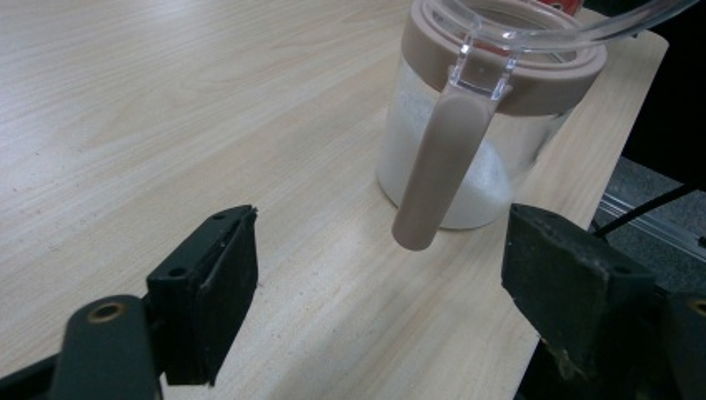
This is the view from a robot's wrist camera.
the point at (x=318, y=75) depth from viewpoint: 10.9 in
range to the point at (x=272, y=305): 6.0 in
closer one (the jar @ (x=465, y=142), the point at (x=342, y=204)): The jar @ (x=465, y=142)
range to the point at (x=258, y=94): 9.8 in
